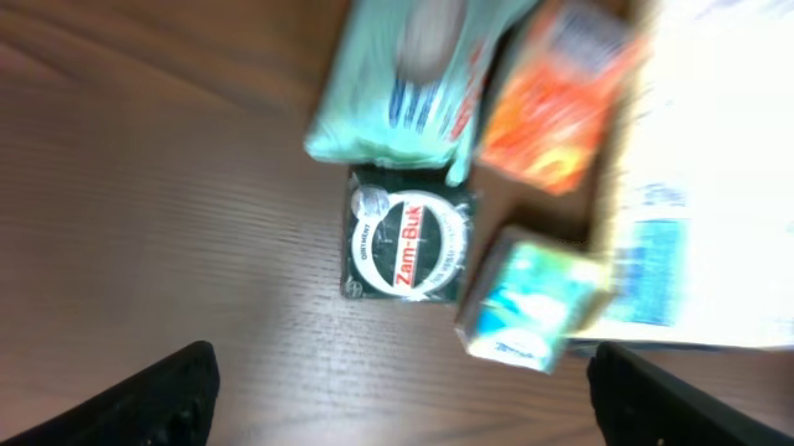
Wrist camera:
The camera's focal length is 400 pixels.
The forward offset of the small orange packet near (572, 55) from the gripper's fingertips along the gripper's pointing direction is 114 millimetres.
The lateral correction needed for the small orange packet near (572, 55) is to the right.
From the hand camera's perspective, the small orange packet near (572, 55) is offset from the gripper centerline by 62 millimetres up.
